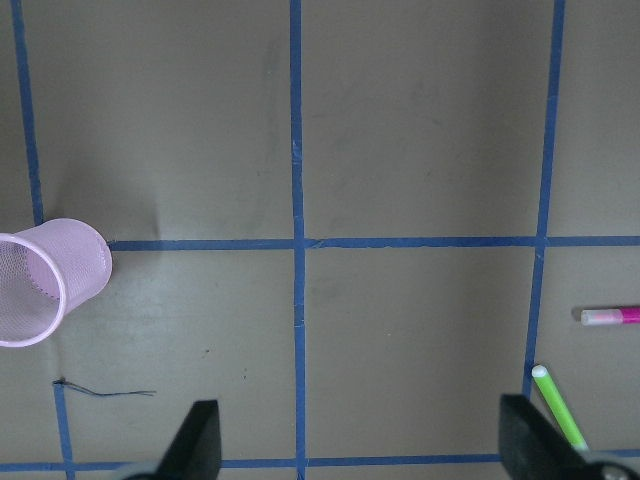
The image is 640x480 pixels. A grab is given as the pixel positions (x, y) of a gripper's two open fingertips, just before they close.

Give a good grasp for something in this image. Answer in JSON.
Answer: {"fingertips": [[541, 416], [571, 399]]}

